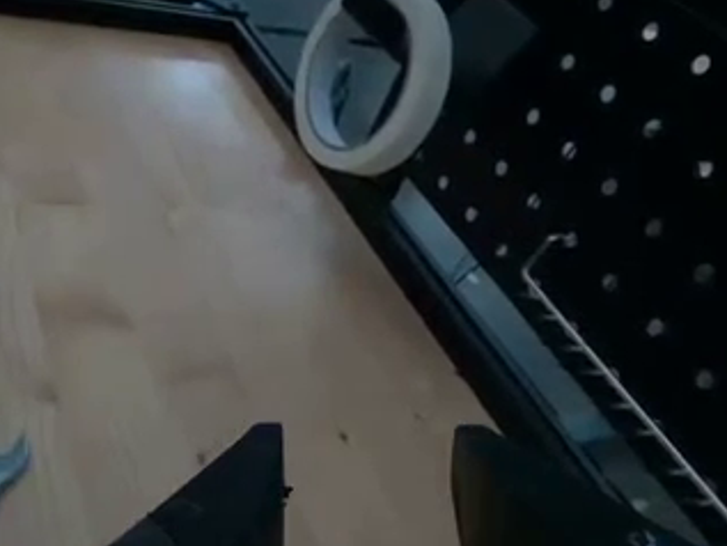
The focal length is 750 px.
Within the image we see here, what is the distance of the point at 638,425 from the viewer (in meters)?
0.345

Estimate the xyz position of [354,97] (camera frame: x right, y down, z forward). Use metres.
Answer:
(-0.007, -0.104, 0.451)

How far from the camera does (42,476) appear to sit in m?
0.274

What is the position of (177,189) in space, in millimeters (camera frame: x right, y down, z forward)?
(-117, -52, 463)

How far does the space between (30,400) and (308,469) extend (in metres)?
0.123

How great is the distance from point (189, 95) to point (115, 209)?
0.174m

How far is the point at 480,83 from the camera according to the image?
43.3 cm

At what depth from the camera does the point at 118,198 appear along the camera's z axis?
43.3 centimetres

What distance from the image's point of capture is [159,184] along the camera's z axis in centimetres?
45.8

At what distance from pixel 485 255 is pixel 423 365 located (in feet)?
0.241

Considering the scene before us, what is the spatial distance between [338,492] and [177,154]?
0.272 meters

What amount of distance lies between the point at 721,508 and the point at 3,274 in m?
0.340

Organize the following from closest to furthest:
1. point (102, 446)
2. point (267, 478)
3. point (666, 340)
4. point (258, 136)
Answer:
point (267, 478)
point (102, 446)
point (666, 340)
point (258, 136)

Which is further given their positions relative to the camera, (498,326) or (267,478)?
(498,326)

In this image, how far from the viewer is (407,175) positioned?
48.9 cm

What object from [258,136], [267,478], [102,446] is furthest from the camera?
[258,136]

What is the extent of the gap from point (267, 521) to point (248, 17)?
658 mm

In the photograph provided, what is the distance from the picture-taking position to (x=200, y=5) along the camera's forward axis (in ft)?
2.216

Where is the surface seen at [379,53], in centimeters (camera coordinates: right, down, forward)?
(0.8, -12.3, 43.3)

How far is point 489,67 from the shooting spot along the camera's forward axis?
1.397 feet

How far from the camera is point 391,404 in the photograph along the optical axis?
377 mm

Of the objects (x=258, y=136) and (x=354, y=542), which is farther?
(x=258, y=136)

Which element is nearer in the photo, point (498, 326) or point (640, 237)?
point (640, 237)
